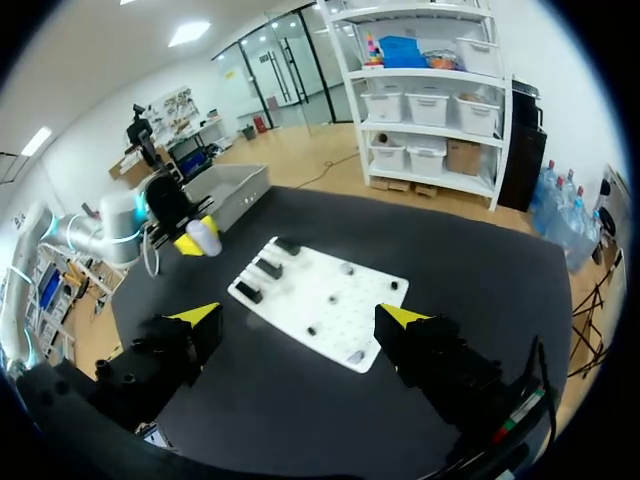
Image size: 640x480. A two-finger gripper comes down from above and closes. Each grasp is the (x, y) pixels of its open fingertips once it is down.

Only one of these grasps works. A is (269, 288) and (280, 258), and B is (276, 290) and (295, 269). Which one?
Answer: A

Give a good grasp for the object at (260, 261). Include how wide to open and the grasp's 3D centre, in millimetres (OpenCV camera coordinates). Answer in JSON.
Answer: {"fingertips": [[264, 280], [277, 263]], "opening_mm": 41, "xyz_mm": [-68, 73, 392]}

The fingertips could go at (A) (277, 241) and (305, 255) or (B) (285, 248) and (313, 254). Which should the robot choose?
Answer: A

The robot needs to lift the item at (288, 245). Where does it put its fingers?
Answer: [[281, 260], [297, 240]]

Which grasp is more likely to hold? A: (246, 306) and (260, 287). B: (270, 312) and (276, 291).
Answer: A

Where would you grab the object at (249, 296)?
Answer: [[244, 303], [257, 286]]

